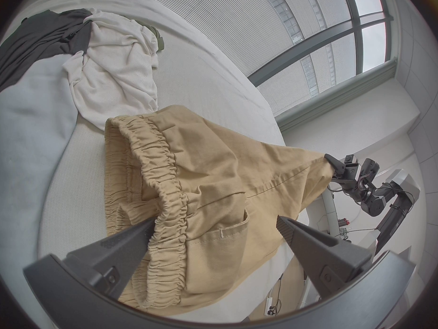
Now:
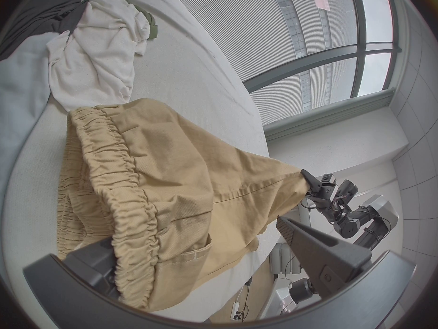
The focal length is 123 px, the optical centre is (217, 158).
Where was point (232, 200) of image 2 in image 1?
[266, 191]
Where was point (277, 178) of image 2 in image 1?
[304, 165]
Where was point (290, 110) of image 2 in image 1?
[298, 97]
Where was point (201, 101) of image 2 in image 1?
[217, 103]
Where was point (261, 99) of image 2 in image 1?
[268, 91]
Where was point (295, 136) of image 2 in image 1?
[308, 122]
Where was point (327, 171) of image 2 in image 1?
[348, 153]
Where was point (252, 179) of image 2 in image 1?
[282, 170]
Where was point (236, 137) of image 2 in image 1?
[254, 132]
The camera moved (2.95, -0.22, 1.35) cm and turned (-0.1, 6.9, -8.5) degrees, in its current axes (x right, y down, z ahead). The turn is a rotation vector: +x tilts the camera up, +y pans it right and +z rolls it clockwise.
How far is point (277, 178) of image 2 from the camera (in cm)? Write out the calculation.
Same point in image 1: (304, 165)
Lens distortion: too large to triangulate
Depth by eye ≈ 23.4 cm
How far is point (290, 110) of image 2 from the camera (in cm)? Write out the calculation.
Same point in image 1: (298, 97)
Lens distortion: too large to triangulate
Depth by eye ≈ 156.4 cm
